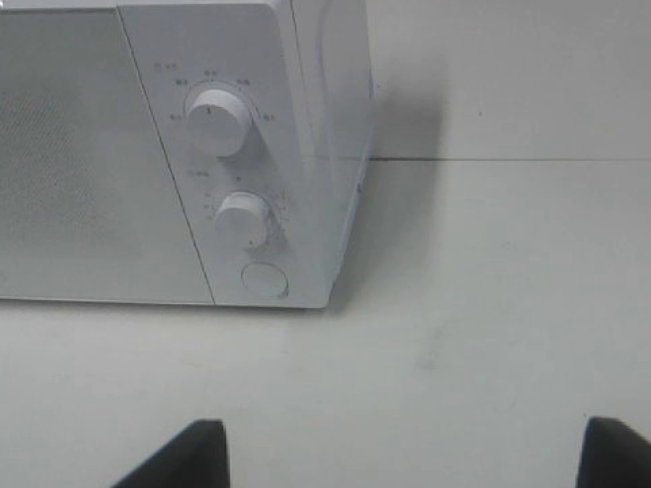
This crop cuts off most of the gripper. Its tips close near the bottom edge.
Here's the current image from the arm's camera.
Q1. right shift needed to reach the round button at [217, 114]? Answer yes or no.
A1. no

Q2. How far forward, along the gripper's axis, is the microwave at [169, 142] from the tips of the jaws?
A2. The microwave at [169, 142]: 353 mm.

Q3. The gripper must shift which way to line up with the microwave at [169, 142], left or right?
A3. Should be left.

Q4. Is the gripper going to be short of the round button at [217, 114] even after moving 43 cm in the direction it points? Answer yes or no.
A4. no

